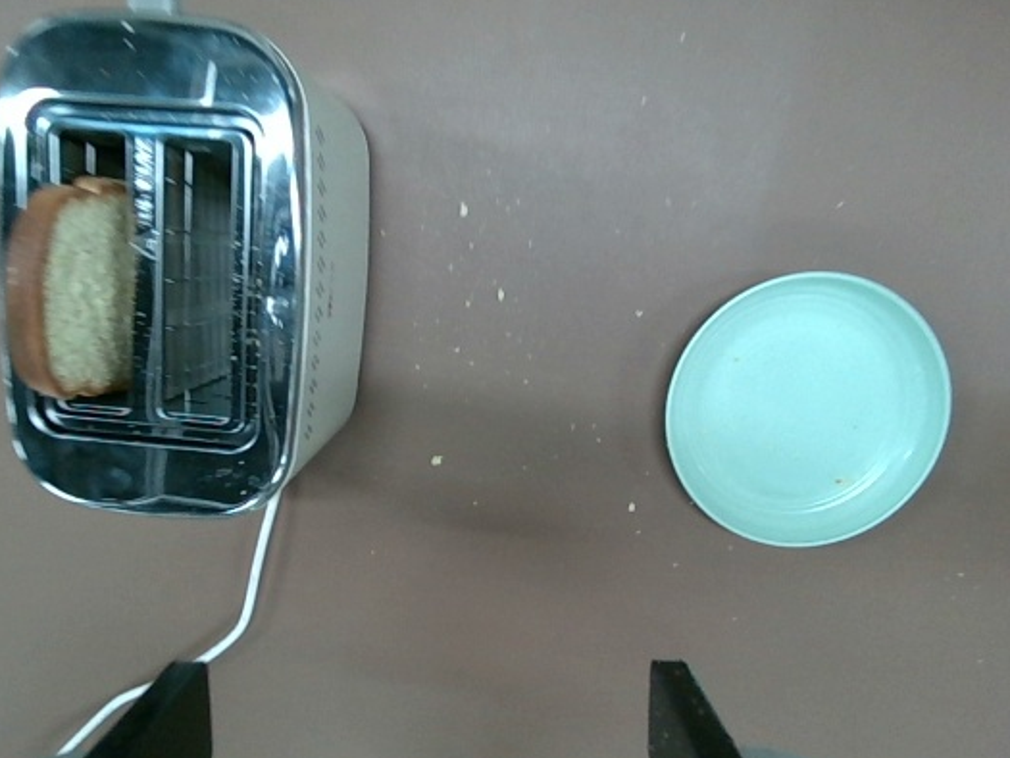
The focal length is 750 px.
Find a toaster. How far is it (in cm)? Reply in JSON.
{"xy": [239, 160], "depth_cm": 34.9}
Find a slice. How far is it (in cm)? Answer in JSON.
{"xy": [70, 243], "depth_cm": 33.6}
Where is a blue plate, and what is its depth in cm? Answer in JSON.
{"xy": [808, 404], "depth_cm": 53.5}
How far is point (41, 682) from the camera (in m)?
0.61
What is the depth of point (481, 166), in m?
0.52
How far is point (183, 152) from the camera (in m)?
0.36
